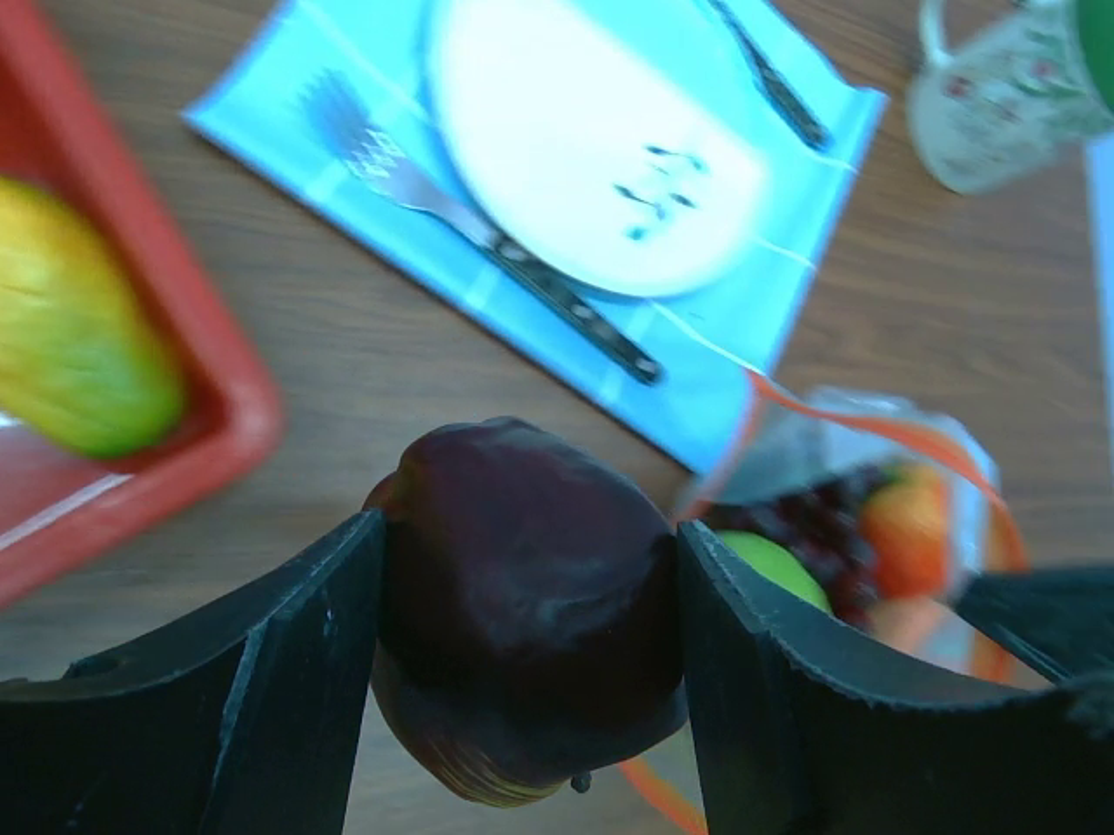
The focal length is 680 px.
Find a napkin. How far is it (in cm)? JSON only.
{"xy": [749, 333], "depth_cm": 40.1}
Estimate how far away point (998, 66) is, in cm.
43.9
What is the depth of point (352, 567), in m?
0.118
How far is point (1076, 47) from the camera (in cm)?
40.3
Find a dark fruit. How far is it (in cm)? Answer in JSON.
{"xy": [514, 681], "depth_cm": 12.0}
